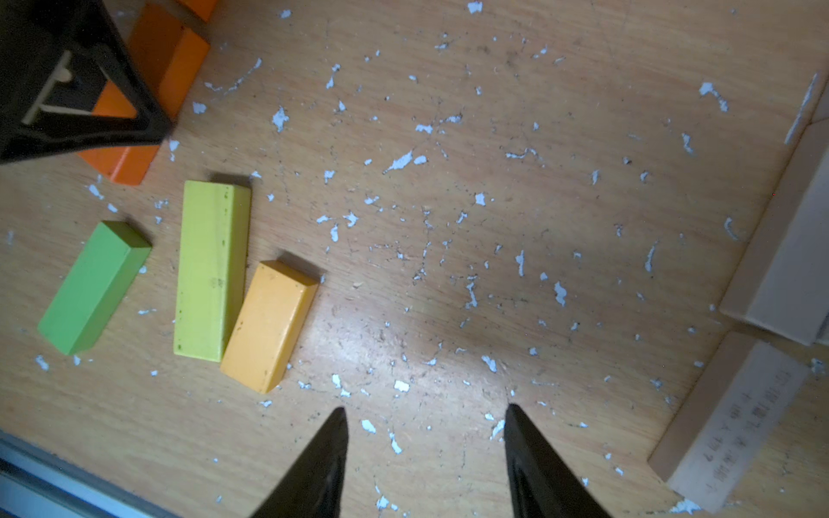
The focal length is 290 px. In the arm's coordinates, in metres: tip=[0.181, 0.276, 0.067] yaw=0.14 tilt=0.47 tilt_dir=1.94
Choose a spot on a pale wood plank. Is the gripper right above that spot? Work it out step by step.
Pale wood plank: pixel (735, 418)
Spot straight below the gripper: (431, 357)
Error right in the picture: about 0.136 m
Error up in the picture: about -0.015 m
Picture right, in the arm's axes = (cos(yaw), sin(yaw)) = (cos(0.14), sin(0.14)) = (0.990, 0.140)
Picture up, in the arm's axes = (-sin(yaw), cos(yaw)) = (-0.140, 0.990)
Move = error right * picture right + error up * picture up = 0.136 * (0.990, 0.140) + (-0.015) * (-0.140, 0.990) = (0.137, 0.004) m
Goal = tip + move = (0.181, 0.276) + (0.137, 0.004) = (0.318, 0.280) m
Length of the move = sqrt(0.137^2 + 0.004^2) = 0.137 m
Lined up (within 0.02 m)? 0.137 >= 0.02, so no
